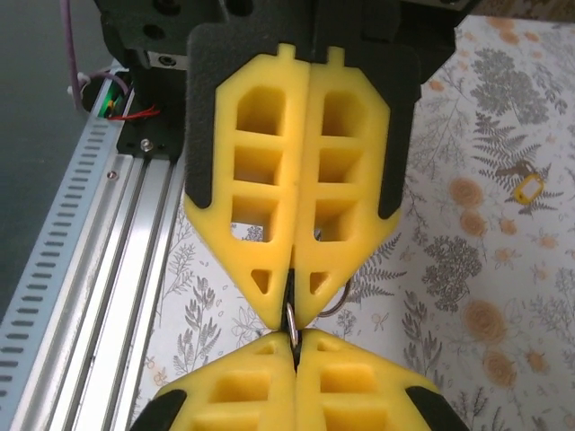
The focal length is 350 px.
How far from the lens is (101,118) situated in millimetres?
424

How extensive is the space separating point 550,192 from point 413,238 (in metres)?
0.188

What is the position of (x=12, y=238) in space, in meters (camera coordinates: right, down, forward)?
(-0.276, 0.023, 0.345)

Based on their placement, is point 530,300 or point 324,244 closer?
point 324,244

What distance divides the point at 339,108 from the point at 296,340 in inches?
2.19

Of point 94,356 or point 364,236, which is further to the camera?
point 94,356

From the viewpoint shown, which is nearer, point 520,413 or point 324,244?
point 324,244

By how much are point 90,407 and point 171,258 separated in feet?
0.451

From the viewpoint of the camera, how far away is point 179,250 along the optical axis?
34.9 cm

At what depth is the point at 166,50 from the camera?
10.8cm

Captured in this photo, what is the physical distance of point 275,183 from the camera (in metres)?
0.084

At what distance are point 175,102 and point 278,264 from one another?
0.393 meters

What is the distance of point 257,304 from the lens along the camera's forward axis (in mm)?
83

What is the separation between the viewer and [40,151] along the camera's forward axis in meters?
0.396

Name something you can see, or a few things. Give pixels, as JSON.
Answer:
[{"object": "keyring", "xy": [292, 318]}]

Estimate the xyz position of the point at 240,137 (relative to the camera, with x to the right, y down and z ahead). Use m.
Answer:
(-0.011, -0.017, 0.075)

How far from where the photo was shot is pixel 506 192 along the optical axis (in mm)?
406

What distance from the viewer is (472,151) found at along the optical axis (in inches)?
17.07
